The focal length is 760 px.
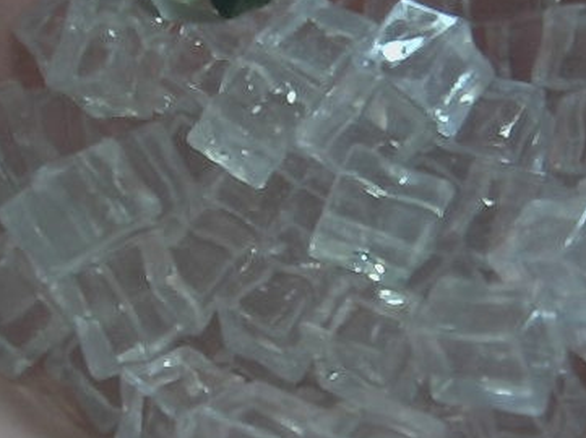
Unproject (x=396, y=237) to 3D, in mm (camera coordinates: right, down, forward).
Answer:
(23, 4, 172)

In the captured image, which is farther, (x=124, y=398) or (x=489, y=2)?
(x=489, y=2)

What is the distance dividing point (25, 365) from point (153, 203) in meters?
0.05

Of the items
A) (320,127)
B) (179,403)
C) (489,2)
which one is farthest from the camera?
(489,2)

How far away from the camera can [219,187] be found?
0.18m

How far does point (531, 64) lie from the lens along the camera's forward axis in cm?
19.9

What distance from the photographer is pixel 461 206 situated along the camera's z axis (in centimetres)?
18.2

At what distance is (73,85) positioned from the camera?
7.37 inches

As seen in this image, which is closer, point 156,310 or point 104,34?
point 156,310

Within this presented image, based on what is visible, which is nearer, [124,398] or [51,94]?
[124,398]

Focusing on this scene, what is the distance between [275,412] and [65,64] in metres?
0.10

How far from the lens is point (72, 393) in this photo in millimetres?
174

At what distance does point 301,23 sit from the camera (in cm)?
19.2

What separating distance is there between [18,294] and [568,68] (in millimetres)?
141

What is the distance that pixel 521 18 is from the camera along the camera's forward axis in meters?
0.20

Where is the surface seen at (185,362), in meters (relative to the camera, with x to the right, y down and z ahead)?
(-0.024, 0.032, 0.168)

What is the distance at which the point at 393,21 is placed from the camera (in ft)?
0.62

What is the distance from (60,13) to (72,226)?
0.217 feet

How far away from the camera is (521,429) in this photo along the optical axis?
166mm

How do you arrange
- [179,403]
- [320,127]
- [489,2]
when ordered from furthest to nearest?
[489,2], [320,127], [179,403]

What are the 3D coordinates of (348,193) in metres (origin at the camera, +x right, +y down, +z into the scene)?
(0.012, -0.006, 0.173)

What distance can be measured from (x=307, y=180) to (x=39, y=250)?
0.07 meters
